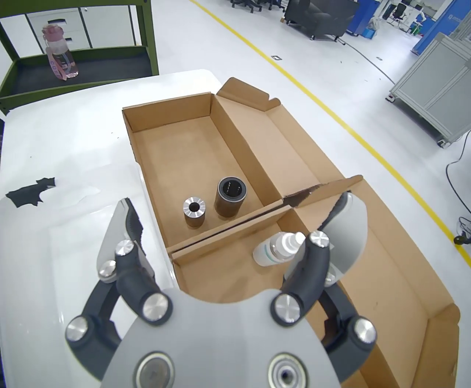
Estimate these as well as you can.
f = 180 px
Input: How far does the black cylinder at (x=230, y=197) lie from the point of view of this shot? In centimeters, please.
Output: 28.7 centimeters.
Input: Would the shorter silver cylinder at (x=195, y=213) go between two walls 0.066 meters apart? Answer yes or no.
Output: Yes.
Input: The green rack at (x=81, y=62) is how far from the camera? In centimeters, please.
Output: 83.9 centimeters.
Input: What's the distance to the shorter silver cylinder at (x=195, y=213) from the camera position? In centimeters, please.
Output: 29.1 centimeters.
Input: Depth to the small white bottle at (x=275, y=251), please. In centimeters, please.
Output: 23.3 centimeters.
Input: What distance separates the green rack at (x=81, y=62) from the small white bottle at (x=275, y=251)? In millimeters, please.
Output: 1237 millimeters.
